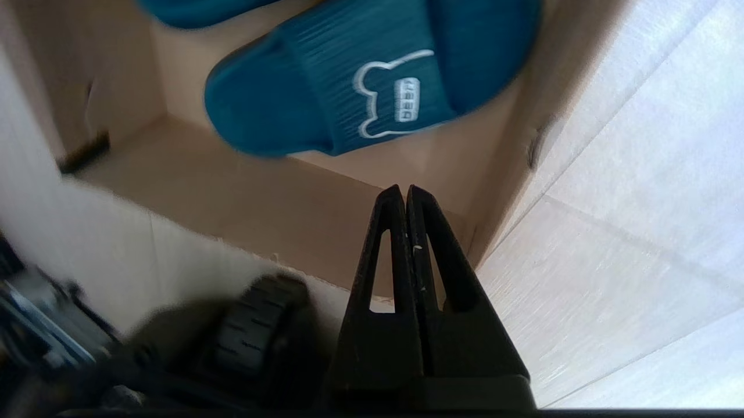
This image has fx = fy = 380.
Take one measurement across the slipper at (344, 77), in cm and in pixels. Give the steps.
Actual span: about 23.0 cm
Endpoints: (207, 80), (516, 74)
Span in the image = sqrt((516 - 207)^2 + (80 - 74)^2) = 309 px
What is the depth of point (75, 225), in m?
0.61
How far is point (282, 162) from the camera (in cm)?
36.1
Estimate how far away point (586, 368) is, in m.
0.43
